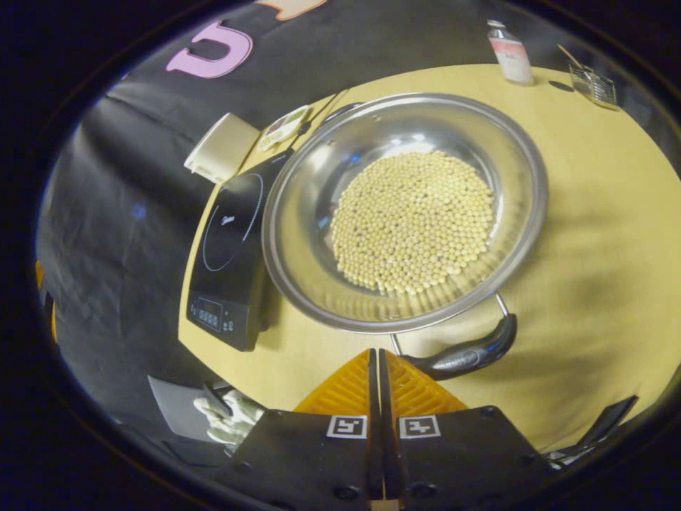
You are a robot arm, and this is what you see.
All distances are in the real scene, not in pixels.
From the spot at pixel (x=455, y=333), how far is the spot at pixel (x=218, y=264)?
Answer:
0.356 m
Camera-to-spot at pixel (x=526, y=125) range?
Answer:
0.171 m
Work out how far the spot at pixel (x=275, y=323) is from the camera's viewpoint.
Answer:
0.314 m
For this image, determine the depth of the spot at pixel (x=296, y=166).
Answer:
0.258 m
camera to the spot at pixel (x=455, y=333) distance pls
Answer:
0.174 m
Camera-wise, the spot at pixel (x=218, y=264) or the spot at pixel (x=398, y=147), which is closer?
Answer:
The spot at pixel (x=398, y=147)
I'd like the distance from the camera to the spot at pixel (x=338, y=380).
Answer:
0.102 m
